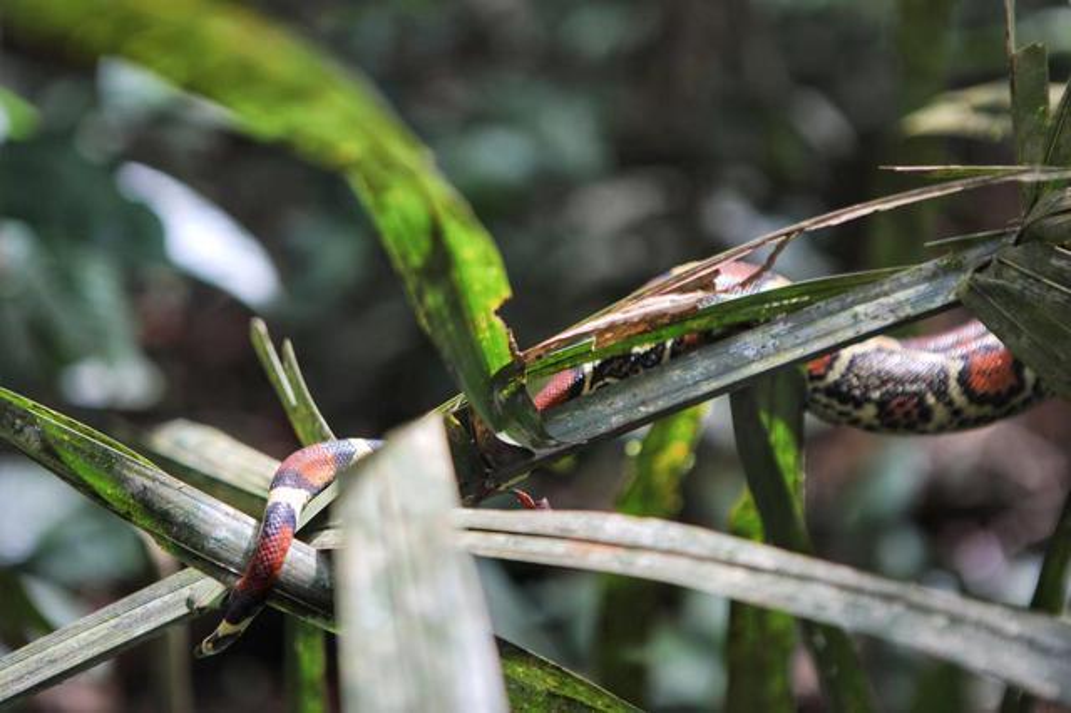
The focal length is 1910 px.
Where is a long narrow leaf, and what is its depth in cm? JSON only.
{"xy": [763, 350], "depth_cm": 48.3}
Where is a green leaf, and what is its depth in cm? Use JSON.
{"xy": [645, 499], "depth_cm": 58.3}
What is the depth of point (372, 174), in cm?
42.4
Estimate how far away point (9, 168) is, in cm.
87.2
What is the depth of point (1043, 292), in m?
0.47
